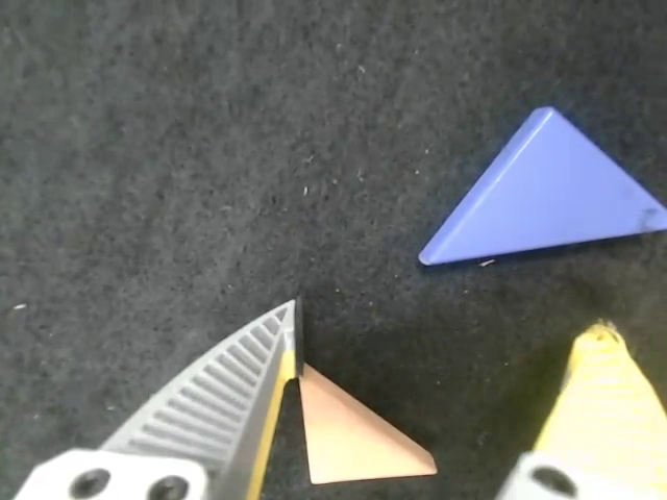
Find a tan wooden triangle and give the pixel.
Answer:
(349, 439)

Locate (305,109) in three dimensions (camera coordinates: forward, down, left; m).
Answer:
(0.112, -0.032, 0.004)

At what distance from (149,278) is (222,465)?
57mm

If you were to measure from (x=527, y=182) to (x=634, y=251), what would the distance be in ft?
0.132

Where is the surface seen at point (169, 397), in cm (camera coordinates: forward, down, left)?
(9.2, 3.0, 3.0)

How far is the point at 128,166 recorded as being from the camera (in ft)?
0.373

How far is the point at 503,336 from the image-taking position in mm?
125

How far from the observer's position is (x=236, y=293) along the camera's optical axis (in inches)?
4.73

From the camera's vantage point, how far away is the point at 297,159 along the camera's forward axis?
11.4 centimetres

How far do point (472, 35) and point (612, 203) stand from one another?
0.166 ft

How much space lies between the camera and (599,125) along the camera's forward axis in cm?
11.5

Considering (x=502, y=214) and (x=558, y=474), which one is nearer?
(x=558, y=474)

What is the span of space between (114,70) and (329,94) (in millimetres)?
50

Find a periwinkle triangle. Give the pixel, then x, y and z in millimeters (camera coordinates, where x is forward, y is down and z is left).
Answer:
[552, 199], at (109, -10, -53)

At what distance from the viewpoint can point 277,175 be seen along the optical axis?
0.115m

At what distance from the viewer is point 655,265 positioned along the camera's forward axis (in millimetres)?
124

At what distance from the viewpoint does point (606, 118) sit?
4.51 inches

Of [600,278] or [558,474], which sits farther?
[600,278]

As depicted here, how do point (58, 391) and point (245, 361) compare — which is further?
point (58, 391)
